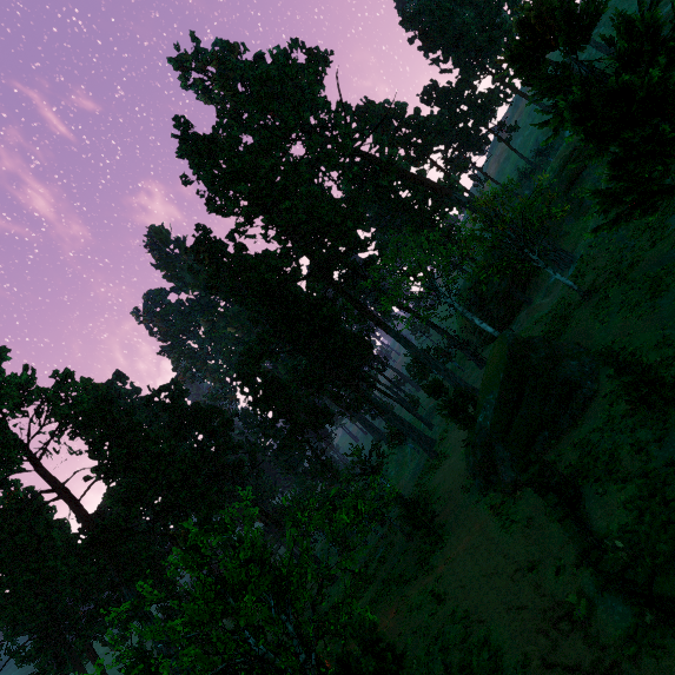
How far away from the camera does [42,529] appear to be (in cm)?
4512

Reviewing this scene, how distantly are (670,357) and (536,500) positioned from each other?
8.83 meters

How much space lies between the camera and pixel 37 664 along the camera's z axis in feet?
148

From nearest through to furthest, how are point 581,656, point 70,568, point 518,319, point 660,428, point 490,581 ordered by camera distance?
point 581,656 < point 660,428 < point 490,581 < point 518,319 < point 70,568

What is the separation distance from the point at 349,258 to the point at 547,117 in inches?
2043

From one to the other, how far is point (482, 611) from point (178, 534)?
14.9 meters

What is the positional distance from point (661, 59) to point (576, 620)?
57.7 ft

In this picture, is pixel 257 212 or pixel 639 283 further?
pixel 257 212

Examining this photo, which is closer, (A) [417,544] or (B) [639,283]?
(B) [639,283]

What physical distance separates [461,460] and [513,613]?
624 inches

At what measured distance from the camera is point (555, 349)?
21.8 m

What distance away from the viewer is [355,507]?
1353 inches

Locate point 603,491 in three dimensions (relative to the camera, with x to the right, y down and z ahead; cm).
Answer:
(981, 565, 1380)

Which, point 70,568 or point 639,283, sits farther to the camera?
point 70,568

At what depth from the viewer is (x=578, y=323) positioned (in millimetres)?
23203

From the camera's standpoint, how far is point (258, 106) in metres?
36.8

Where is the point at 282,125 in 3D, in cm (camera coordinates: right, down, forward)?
(-596, -2296, 4000)

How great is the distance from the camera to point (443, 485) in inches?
1137

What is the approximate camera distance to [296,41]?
144ft

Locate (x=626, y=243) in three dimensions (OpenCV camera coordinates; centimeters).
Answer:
(2339, -768, 2949)

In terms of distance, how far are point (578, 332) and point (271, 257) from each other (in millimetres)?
29601

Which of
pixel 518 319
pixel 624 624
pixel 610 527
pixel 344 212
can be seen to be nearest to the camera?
pixel 624 624

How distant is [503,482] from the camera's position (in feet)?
67.8
